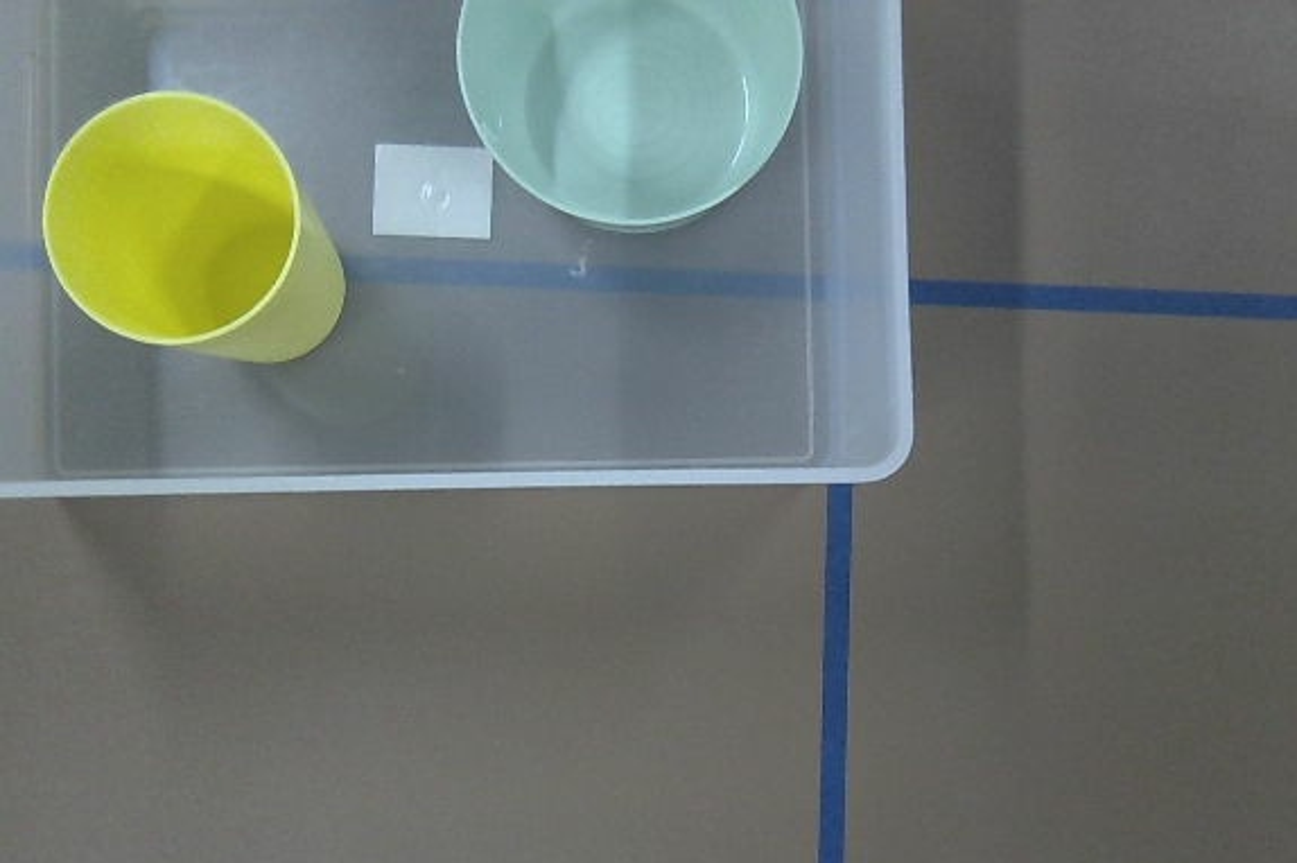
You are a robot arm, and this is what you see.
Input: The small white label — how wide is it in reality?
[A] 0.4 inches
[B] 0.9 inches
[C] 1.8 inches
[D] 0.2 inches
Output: [C]
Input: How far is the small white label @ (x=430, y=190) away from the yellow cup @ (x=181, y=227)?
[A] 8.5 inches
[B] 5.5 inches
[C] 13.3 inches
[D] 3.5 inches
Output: [D]
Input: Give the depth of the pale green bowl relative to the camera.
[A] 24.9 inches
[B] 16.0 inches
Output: [B]
